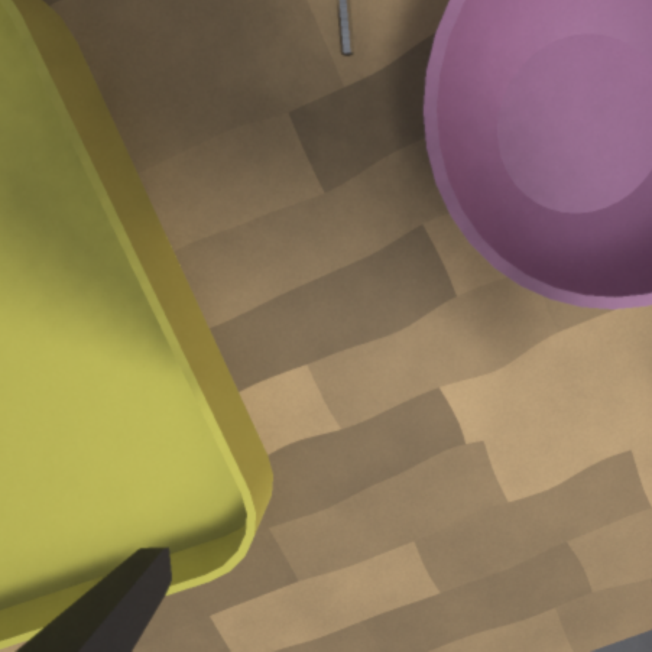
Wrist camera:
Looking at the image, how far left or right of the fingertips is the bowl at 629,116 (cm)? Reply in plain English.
Maybe 6.2 cm to the right.
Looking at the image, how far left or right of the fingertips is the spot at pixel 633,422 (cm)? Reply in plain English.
Maybe 7.5 cm to the right.
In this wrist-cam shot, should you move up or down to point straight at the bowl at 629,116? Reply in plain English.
Up, in the image.
